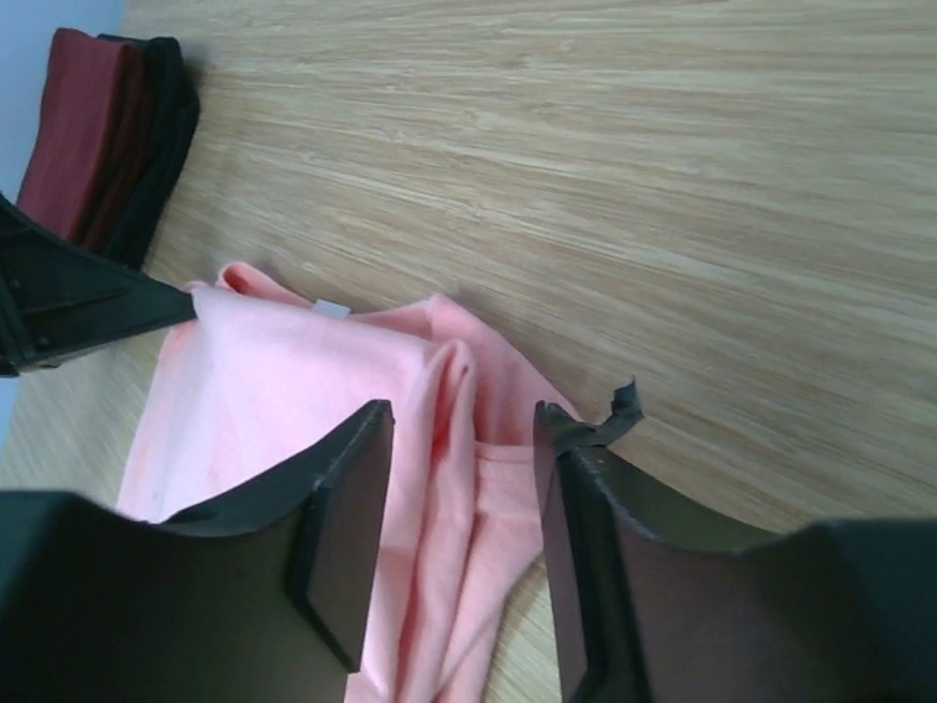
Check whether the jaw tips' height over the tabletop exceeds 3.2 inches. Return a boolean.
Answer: false
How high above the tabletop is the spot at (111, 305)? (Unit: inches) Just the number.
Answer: 2.1
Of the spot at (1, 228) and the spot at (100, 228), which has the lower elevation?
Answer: spot at (100, 228)
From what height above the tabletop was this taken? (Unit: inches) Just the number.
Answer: 6.1
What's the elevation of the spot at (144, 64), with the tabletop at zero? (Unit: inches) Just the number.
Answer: 1.4
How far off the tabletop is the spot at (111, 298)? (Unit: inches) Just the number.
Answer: 2.1
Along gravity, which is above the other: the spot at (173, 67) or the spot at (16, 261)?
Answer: spot at (16, 261)
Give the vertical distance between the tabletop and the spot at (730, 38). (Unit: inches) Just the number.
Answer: 0.0
